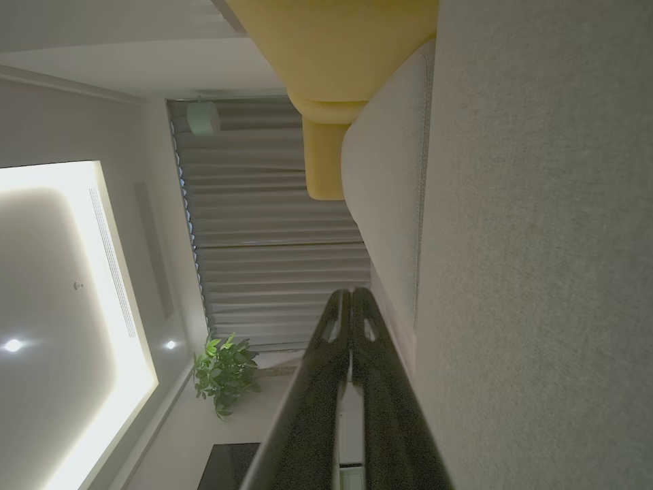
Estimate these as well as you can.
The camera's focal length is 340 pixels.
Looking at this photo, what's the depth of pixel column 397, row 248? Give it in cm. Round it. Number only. 67
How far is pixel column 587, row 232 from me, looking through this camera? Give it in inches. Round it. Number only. 5
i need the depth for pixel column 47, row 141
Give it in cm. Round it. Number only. 244
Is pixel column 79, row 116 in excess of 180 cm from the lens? yes
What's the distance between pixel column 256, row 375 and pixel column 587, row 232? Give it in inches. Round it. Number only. 151
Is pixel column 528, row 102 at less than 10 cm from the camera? no
